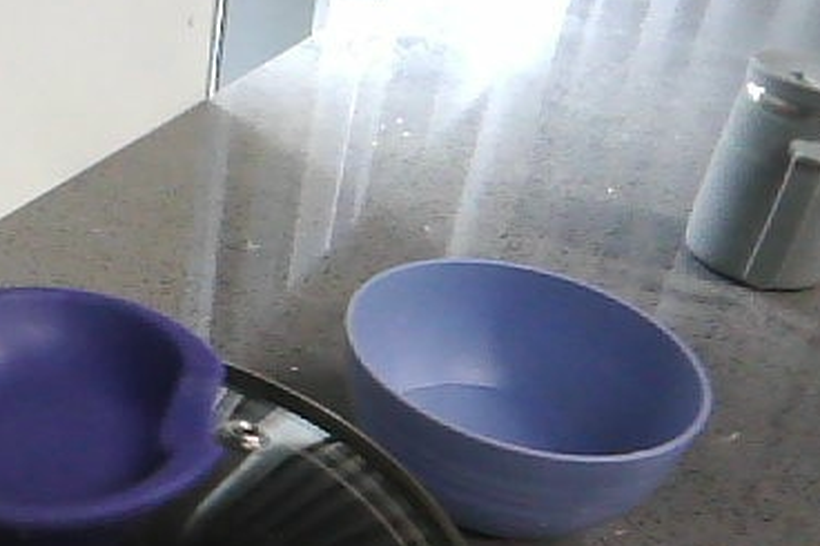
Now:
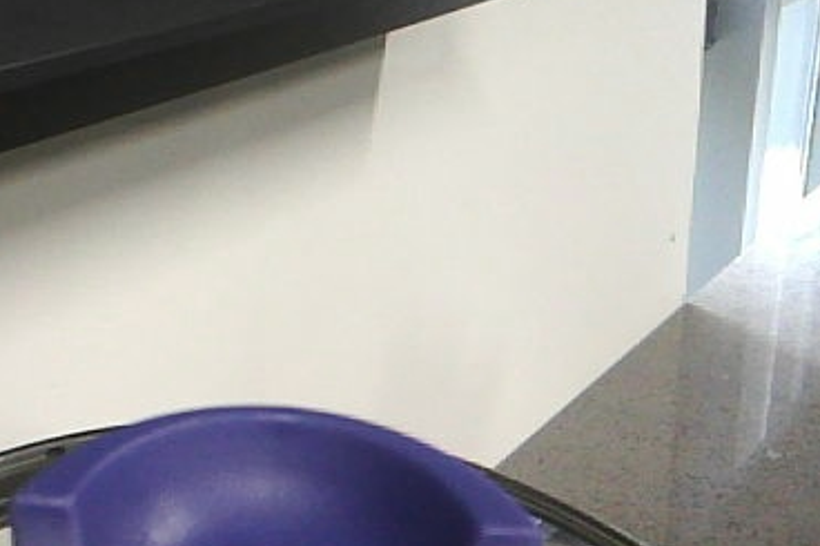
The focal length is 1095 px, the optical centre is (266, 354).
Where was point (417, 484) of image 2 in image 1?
moved
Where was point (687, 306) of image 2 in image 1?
[206, 103]
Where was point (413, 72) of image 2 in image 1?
out of view
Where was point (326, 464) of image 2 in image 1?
moved
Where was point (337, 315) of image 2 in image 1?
out of view
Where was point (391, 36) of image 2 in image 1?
out of view
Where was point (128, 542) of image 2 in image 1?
moved
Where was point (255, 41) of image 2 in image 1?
out of view
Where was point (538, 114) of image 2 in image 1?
out of view
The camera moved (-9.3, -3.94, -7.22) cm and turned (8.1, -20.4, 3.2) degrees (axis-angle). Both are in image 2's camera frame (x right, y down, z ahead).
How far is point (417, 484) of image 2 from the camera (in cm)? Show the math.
In image 1: it moved, so can't triangulate
Estimated depth: about 12.2 cm
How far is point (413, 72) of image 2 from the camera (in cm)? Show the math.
In image 1: out of view, so can't triangulate
Estimated depth: about 53.7 cm
